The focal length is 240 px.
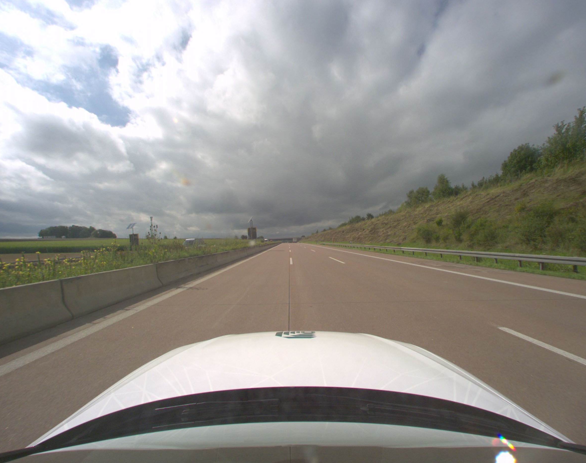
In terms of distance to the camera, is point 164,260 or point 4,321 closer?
point 4,321

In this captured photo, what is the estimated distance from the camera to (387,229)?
46321mm

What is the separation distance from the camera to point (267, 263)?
16551mm

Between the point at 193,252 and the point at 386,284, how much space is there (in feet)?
30.3

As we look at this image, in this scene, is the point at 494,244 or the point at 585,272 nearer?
the point at 585,272

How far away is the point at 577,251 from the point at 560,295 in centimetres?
1002

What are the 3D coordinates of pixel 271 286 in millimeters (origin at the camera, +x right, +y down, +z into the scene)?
(-719, 1792, 7908)

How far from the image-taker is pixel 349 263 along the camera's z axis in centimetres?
1559

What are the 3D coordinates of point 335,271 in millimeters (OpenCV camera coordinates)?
(2042, 1919, 11828)

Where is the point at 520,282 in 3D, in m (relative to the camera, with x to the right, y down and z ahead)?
(7.62, 1.69, 8.15)

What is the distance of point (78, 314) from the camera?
5016 millimetres

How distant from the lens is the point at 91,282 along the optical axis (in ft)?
18.6

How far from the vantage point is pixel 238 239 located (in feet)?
85.9

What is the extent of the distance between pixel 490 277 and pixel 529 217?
10.9m

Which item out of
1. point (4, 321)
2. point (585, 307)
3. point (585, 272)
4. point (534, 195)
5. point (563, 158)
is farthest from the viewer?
point (563, 158)

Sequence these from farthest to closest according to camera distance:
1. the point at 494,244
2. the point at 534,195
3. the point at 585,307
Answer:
1. the point at 534,195
2. the point at 494,244
3. the point at 585,307

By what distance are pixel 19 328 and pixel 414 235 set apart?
116 ft

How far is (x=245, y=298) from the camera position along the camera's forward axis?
6.51 m

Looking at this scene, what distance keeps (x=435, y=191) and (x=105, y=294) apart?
56488mm

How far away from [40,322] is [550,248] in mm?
21641

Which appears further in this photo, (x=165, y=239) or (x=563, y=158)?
(x=563, y=158)

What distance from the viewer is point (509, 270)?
36.8 feet

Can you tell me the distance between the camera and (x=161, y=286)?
27.4ft
